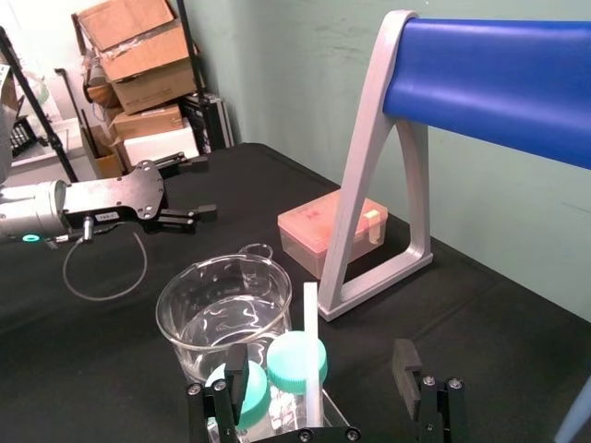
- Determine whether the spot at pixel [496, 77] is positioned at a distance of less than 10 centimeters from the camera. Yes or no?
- No
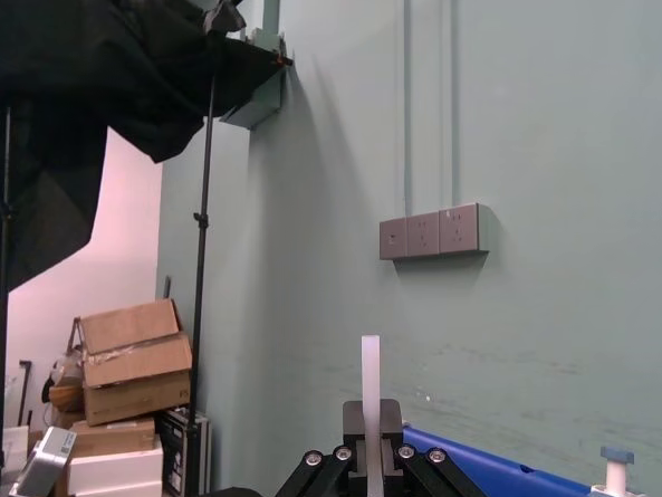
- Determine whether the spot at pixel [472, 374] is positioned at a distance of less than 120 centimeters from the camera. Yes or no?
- Yes
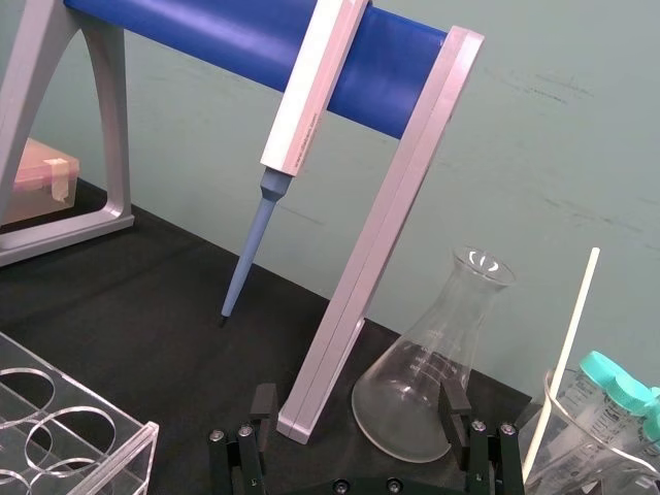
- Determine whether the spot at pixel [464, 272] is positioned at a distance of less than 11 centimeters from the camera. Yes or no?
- No
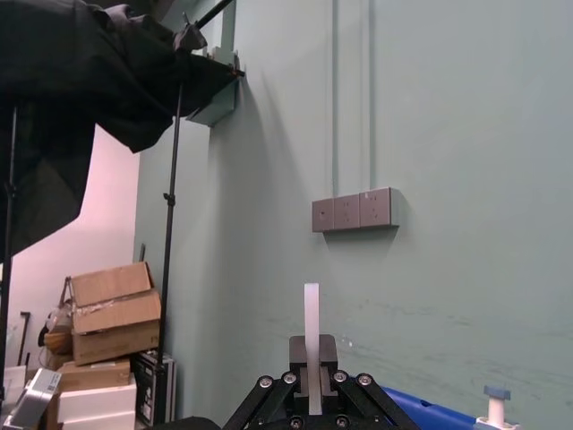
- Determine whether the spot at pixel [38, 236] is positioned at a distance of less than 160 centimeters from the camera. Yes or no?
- Yes
